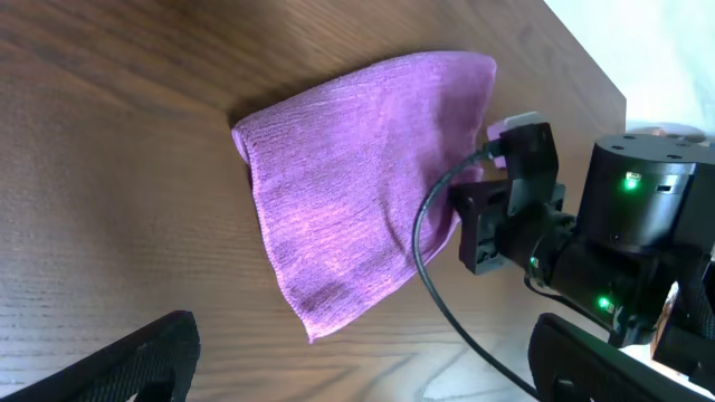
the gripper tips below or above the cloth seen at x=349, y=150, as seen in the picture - below
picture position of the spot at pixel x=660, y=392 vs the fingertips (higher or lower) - lower
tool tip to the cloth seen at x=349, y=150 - 9 inches
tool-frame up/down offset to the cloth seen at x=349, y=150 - 1 inch down
